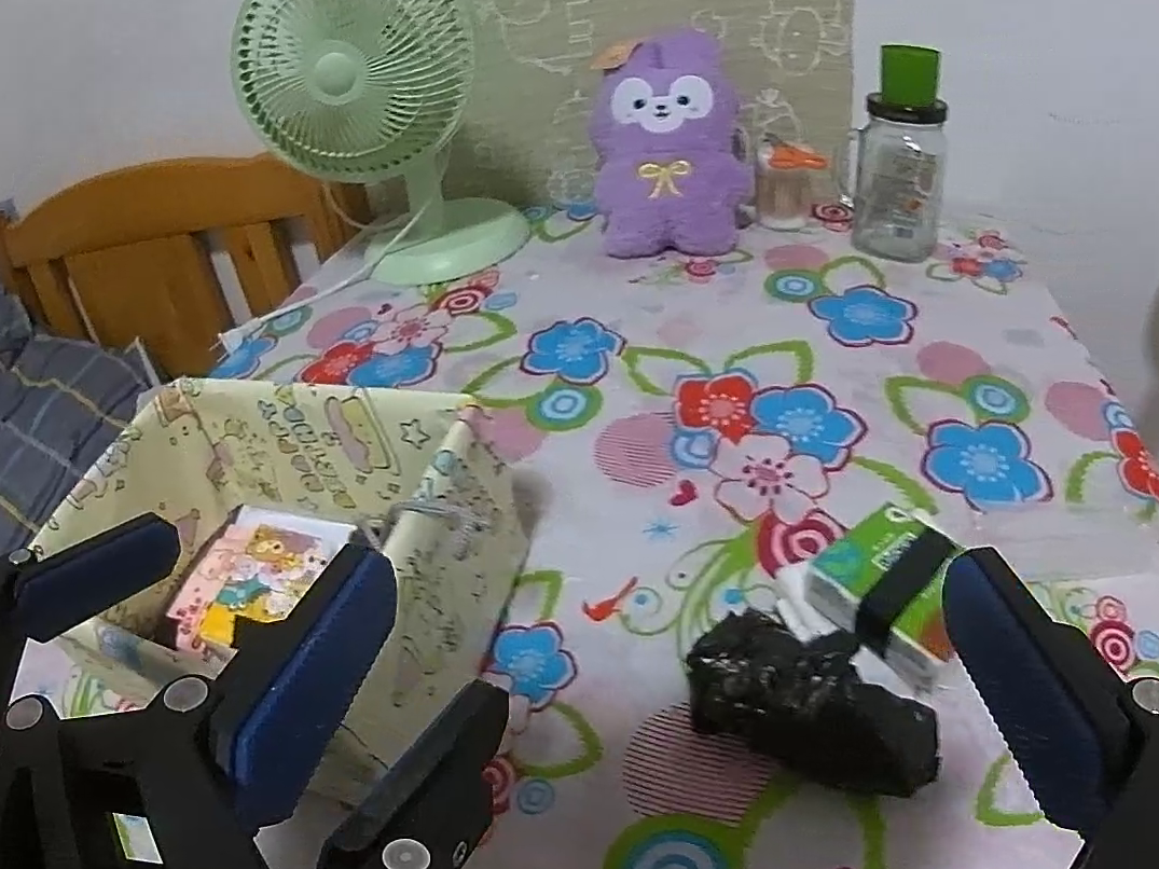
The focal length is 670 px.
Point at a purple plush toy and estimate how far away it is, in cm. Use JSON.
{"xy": [670, 187], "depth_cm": 55.8}
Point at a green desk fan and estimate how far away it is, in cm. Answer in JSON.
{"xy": [352, 50], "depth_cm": 41.6}
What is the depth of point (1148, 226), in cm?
64.3
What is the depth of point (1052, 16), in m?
0.54
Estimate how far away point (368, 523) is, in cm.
30.8
